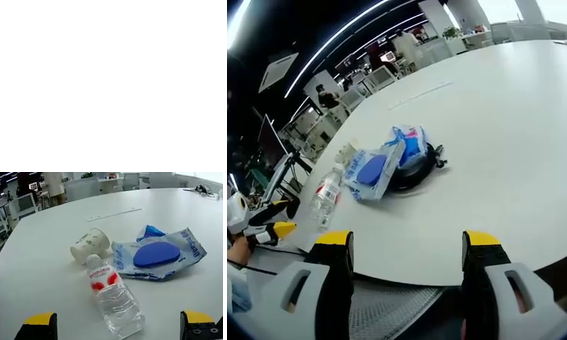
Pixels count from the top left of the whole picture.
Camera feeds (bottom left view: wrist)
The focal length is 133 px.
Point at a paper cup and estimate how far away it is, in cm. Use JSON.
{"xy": [88, 244], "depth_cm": 30.4}
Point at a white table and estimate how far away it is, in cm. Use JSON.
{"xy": [39, 269], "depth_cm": 32.0}
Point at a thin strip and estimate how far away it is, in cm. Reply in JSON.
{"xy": [113, 215], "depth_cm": 61.2}
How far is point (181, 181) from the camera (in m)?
2.315
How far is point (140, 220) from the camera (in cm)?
53.8
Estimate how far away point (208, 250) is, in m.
0.335
